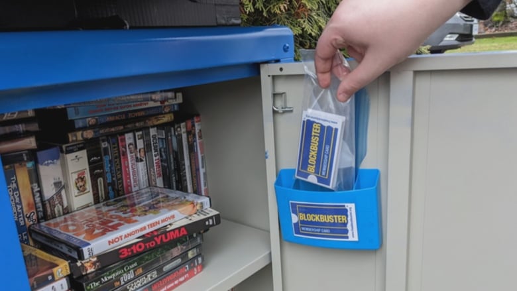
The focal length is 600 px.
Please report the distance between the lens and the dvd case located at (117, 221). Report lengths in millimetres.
about 676 mm
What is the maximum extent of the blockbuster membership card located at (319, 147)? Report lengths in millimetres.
about 80 mm
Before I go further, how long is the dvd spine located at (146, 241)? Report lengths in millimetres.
about 176 mm
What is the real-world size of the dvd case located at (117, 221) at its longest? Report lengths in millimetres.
about 204 mm
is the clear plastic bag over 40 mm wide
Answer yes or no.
yes
